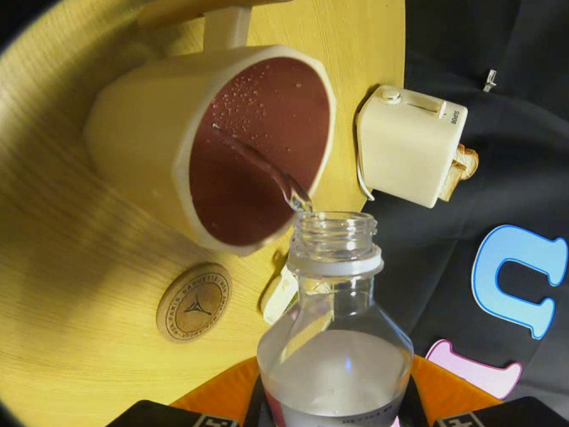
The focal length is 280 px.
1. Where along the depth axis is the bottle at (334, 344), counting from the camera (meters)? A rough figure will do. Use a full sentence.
Along the camera's viewing axis, the bottle at (334, 344) is 0.08 metres out.
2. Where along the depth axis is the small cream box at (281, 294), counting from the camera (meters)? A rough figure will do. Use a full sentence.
From the viewpoint of this photo, the small cream box at (281, 294) is 0.36 metres away.
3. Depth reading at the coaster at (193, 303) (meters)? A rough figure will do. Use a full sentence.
In camera coordinates, the coaster at (193, 303) has a depth of 0.22 metres.
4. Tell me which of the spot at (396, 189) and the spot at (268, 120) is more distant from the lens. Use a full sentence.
Seen from the camera, of the spot at (396, 189) and the spot at (268, 120) the further one is the spot at (396, 189).
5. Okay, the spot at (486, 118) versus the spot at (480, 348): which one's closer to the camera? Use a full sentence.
Weighing the spot at (486, 118) against the spot at (480, 348) for camera distance, the nearer is the spot at (480, 348).
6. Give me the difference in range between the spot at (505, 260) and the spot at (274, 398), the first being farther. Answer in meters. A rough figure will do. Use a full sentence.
Measured from the camera, the spot at (505, 260) sits behind the spot at (274, 398) by 0.44 metres.
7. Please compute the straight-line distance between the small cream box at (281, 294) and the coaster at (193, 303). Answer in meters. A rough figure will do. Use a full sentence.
distance from the small cream box at (281, 294) to the coaster at (193, 303) is roughly 0.16 metres
